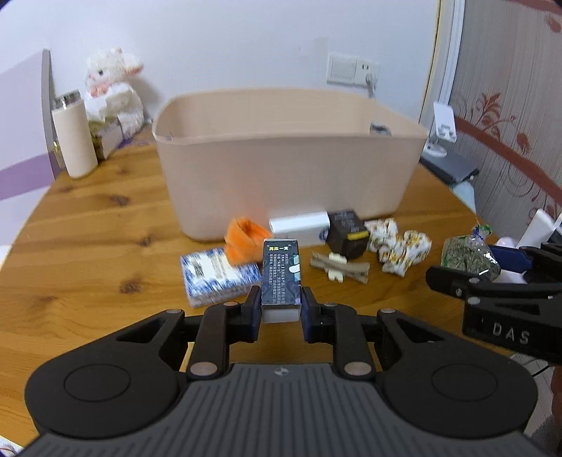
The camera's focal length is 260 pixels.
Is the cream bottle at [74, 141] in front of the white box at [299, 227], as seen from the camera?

no

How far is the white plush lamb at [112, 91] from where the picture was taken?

approx. 426mm

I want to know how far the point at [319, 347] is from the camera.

approx. 190mm

